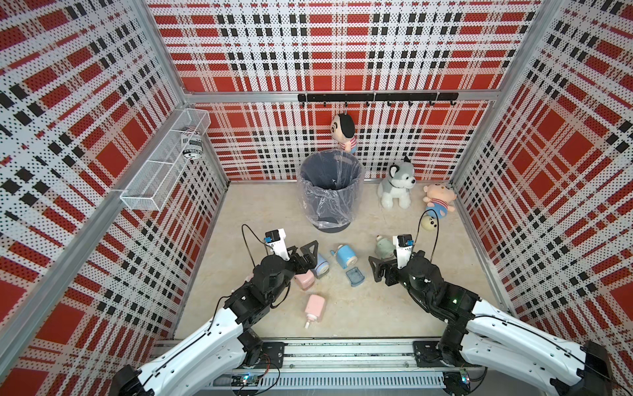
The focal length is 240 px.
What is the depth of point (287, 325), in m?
0.807
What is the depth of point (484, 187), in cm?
104.7
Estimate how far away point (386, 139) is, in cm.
111.1
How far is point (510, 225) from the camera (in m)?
0.901
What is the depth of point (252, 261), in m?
0.551
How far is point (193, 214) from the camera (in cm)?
100.3
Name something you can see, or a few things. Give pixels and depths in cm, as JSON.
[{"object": "small striped can", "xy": [192, 147], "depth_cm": 77.9}, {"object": "white wire mesh shelf", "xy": [175, 149], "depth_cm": 81.6}, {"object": "hanging boy doll", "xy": [346, 139], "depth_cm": 94.6}, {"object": "grey white husky plush", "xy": [398, 185], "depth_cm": 102.6}]
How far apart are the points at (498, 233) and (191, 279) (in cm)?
124.0
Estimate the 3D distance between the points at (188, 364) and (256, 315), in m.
0.146
